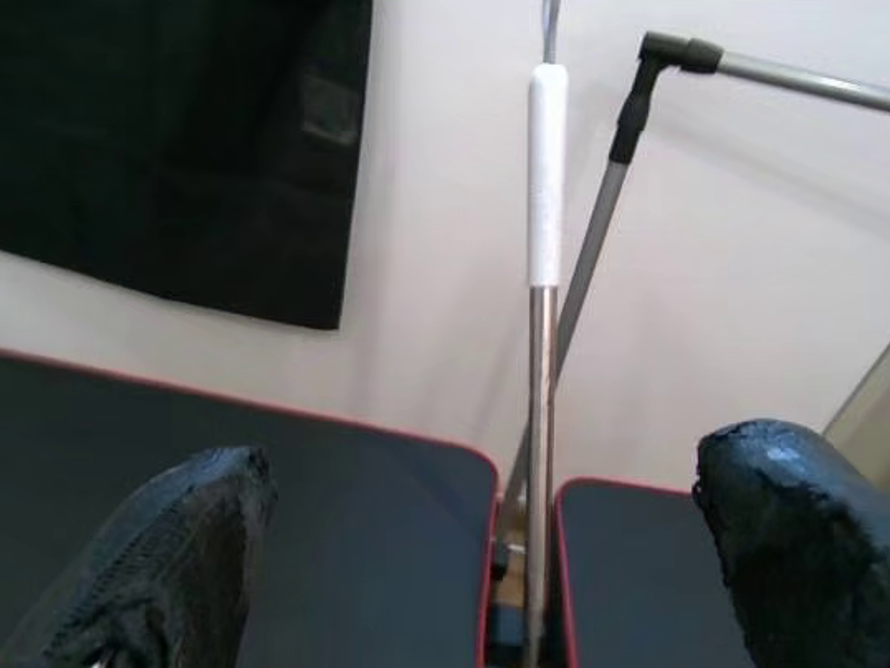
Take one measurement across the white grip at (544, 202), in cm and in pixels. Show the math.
Actual span: about 14.8 cm
Opposite edges: (542, 285), (549, 65)
Apparent span = sqrt((549 - 542)^2 + (285 - 65)^2) = 220 px
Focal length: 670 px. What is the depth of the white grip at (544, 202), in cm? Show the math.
Distance from the camera = focal length * actual span / apparent span = 670 * 14.8 / 220 = 45.1 cm
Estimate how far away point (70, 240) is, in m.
0.850
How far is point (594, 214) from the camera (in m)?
0.729
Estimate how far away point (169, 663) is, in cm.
6.8
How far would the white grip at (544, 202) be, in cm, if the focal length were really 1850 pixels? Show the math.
Distance from the camera = focal length * actual span / apparent span = 1850 * 14.8 / 220 = 124.5 cm
